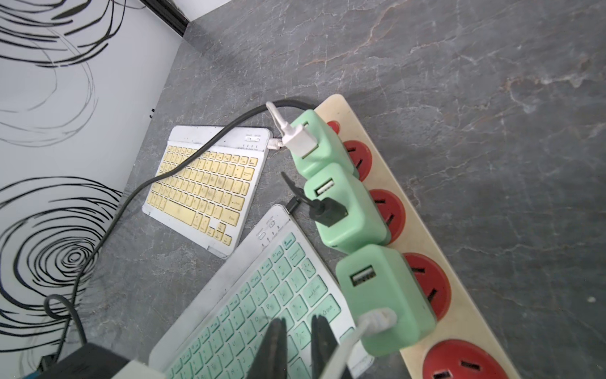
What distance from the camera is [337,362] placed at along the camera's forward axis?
0.225 ft

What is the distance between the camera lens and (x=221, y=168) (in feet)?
1.038

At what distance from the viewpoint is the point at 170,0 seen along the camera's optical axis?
0.557 meters

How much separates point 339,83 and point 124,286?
0.422 m

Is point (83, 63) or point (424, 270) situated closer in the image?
point (424, 270)

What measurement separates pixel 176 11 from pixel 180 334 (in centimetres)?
64.0

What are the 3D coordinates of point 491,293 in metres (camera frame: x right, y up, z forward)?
(0.110, -0.057, 0.144)

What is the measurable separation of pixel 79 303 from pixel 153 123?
0.352m

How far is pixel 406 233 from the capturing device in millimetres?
151

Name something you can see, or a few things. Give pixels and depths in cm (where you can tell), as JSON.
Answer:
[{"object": "green charger", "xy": [382, 297], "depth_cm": 10.3}, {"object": "green-keyed keyboard", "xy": [259, 297], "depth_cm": 22.6}, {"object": "white cable", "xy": [329, 369]}, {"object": "power strip", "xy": [382, 184], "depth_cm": 16.8}]

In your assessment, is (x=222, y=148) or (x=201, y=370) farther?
(x=222, y=148)

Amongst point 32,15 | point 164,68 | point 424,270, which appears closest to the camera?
point 424,270

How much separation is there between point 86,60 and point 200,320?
1.747 ft

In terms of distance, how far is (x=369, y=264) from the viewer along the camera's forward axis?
4.34 inches

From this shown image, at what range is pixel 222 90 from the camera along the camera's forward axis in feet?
1.254

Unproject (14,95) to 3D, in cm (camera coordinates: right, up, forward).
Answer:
(-49.4, 14.9, 40.4)

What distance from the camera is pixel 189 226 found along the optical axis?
1.054 feet

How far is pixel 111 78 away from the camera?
505mm
